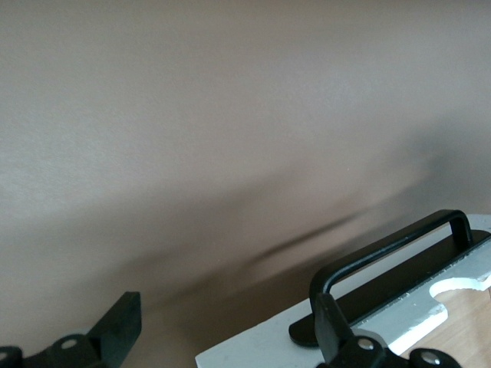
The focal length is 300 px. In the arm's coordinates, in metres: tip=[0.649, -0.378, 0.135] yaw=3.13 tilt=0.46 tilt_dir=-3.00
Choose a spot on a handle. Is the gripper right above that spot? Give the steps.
Handle: pixel (369, 254)
Going straight down, the gripper lands at: (173, 247)
Gap right in the image ≈ 0.118 m
Gap up in the image ≈ 0.007 m (measured in the arm's xy plane; from this camera angle, the point appears below the landing spot)
Image right, in the arm's axes = (cos(yaw), sin(yaw)) = (cos(3.13), sin(3.13)) = (-1.000, 0.012)
Image up, in the arm's axes = (-sin(yaw), cos(yaw)) = (-0.012, -1.000)
Move = gap right × image right + gap up × image up = 0.118 × (-1.000, 0.012) + 0.007 × (-0.012, -1.000) = (-0.118, -0.006) m
Goal = tip + move = (0.649, -0.378) + (-0.118, -0.006) = (0.531, -0.384) m
Distance to move = √((-0.118)² + (-0.006)²) = 0.118 m
Lined up (within 0.02 m)? 0.118 ≥ 0.02, so no
